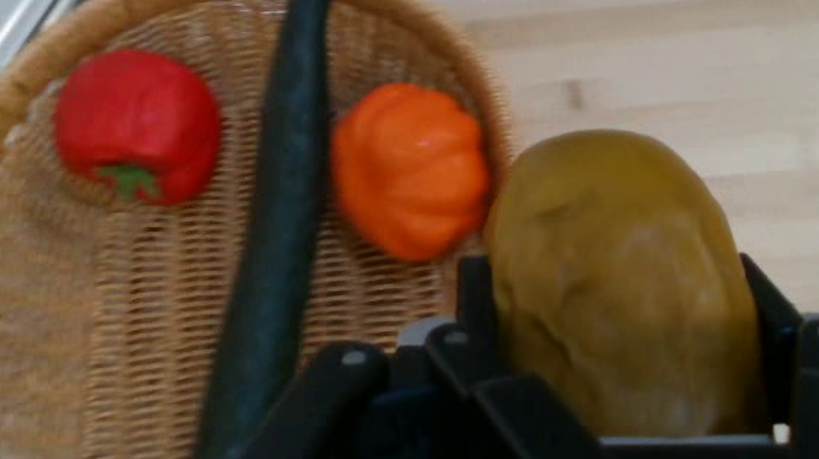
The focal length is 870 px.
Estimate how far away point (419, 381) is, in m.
0.135
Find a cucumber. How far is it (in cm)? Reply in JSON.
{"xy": [276, 220], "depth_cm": 37.8}
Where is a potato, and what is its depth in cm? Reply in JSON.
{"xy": [616, 280], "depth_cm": 15.0}
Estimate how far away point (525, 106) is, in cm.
48.3
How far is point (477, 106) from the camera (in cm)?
41.2
